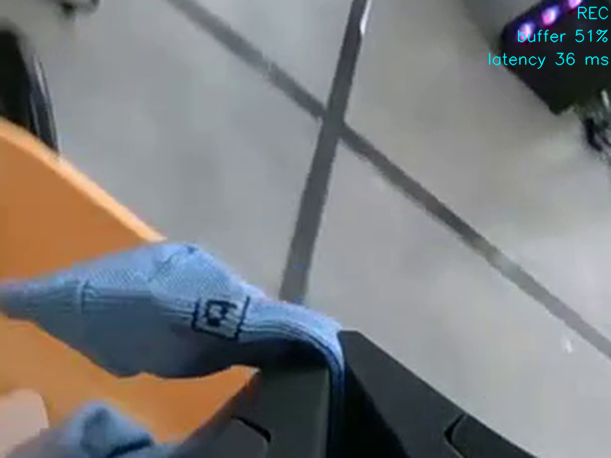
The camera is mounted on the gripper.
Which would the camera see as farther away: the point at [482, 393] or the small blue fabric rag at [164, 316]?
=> point at [482, 393]
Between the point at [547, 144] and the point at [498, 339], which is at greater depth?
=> point at [547, 144]
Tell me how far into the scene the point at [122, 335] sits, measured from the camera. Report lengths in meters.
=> 0.10
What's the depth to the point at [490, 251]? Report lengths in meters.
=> 2.15
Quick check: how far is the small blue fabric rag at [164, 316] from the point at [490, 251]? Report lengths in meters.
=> 2.14
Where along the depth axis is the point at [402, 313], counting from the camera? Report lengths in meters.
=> 1.73
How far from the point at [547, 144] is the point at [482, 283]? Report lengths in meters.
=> 1.06
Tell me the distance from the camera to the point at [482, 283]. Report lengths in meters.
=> 2.05
